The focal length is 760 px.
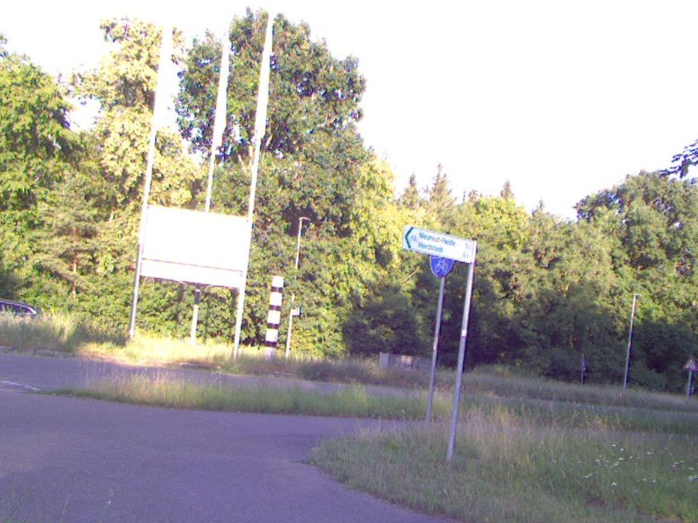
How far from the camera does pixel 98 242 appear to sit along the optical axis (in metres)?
45.2

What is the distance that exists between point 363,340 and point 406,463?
42.9 m

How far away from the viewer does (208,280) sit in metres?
23.7

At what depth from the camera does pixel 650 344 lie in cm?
7098

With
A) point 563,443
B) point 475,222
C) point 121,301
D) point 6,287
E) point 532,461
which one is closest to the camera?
point 532,461

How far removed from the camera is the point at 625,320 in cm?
7097

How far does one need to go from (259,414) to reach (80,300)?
34.4m

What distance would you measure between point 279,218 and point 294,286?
163 inches

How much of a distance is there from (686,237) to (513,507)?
7164 cm

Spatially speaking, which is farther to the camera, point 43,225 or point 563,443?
point 43,225

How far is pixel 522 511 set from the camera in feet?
21.6

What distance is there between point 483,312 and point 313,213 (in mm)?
21704

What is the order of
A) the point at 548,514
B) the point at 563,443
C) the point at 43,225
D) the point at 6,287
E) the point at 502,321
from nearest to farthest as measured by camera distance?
the point at 548,514 < the point at 563,443 < the point at 6,287 < the point at 43,225 < the point at 502,321

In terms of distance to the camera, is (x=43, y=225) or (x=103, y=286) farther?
(x=43, y=225)

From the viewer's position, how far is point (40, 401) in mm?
11401

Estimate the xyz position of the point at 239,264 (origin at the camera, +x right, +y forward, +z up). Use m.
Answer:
(-3.44, 23.87, -0.12)

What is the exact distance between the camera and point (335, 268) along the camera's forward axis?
5338 cm

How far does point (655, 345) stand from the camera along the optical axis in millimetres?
70725

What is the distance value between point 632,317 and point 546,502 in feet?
229

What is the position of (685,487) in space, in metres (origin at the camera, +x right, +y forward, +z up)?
(3.85, 8.58, -2.48)

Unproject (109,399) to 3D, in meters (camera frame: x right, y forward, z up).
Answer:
(-3.93, 12.27, -2.16)

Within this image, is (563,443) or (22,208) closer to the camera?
(563,443)

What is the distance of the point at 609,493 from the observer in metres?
7.42
